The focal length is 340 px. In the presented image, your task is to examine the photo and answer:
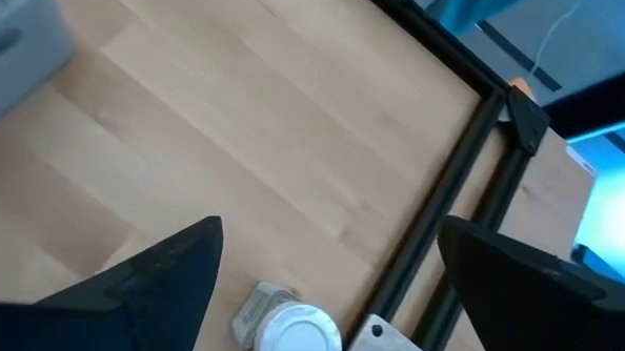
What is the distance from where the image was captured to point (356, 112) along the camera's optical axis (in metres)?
0.343

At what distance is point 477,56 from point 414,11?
88mm

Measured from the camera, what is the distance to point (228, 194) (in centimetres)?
29.2

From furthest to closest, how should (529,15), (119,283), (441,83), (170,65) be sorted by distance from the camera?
(529,15) → (441,83) → (170,65) → (119,283)

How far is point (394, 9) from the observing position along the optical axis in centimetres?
38.0

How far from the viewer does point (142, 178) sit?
277mm

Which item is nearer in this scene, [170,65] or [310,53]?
[170,65]

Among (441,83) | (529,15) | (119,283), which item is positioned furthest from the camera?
(529,15)

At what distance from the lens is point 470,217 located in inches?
13.27

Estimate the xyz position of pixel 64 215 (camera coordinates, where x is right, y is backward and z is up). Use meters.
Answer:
(-0.190, -0.256, -0.031)

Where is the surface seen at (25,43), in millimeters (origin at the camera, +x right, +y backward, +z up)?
(-199, -231, 92)

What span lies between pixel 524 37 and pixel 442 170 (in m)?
1.752

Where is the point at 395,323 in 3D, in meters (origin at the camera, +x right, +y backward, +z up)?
(0.070, -0.294, -0.126)

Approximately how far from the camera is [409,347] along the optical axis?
0.279 metres

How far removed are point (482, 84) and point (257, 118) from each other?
0.251m

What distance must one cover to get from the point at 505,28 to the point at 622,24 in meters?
0.806

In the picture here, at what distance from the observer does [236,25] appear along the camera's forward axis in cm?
33.0

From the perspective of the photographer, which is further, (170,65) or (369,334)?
(170,65)

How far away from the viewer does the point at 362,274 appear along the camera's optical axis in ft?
1.004

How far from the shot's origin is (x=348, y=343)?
0.915 ft

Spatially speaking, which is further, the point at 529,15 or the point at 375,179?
the point at 529,15

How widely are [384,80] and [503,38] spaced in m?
1.650

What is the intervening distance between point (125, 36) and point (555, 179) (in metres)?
0.452
